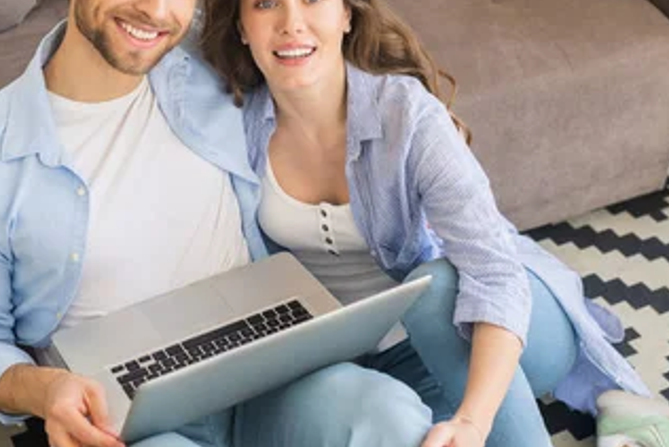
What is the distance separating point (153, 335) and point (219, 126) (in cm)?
29

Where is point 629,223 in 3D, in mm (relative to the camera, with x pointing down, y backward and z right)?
(0, -2378, 533)

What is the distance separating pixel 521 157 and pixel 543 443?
66 cm

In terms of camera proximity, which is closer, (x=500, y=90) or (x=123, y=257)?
(x=123, y=257)

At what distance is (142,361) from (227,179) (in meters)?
0.28

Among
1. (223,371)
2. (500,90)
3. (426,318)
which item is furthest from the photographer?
(500,90)

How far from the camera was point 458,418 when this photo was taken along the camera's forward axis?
1516 millimetres

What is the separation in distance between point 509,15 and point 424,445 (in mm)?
1023

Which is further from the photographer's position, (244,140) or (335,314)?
(244,140)

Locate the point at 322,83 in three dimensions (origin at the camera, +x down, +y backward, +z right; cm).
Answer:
(-18, -166, -1)

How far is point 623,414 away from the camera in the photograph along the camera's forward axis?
1876mm

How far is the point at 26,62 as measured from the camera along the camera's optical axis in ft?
6.99

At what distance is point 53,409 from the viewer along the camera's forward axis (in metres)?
1.45

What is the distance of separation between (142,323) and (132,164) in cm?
20

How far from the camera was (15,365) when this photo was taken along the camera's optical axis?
1.55m

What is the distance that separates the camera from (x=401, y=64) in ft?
5.70

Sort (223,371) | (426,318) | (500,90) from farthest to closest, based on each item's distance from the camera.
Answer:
(500,90) → (426,318) → (223,371)

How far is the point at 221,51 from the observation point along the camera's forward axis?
5.60 ft

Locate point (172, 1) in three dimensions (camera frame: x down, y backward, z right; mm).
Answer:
(-264, -1541, -193)

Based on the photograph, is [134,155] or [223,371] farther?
[134,155]

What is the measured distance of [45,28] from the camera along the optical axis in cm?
223

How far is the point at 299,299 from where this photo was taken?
1608 millimetres

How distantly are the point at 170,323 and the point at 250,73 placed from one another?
361mm
